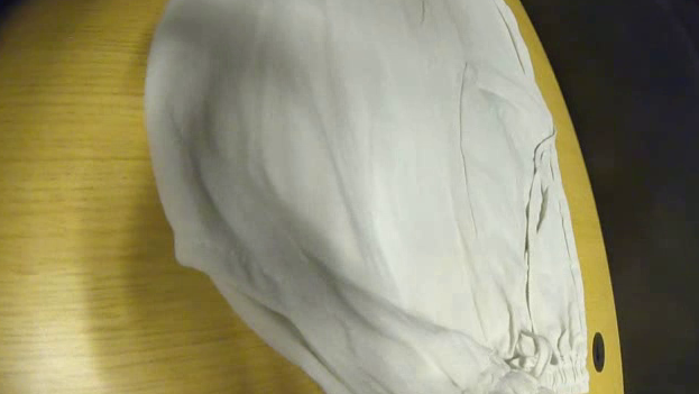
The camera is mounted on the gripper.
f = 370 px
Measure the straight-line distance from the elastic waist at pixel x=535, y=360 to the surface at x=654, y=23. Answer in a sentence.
A string stretched from the elastic waist at pixel x=535, y=360 to the surface at x=654, y=23 would measure 58.3 cm.

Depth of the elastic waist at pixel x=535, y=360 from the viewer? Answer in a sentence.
Measured from the camera, the elastic waist at pixel x=535, y=360 is 18.3 cm away.

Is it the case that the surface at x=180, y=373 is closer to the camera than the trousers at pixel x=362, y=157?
yes

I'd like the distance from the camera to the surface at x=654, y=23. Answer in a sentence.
Along the camera's viewing axis, the surface at x=654, y=23 is 34.5 cm out.

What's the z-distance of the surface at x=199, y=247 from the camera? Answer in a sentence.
The camera is separated from the surface at x=199, y=247 by 11.5 cm.

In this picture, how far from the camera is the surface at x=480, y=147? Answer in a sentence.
The surface at x=480, y=147 lies at roughly 23.0 cm from the camera.

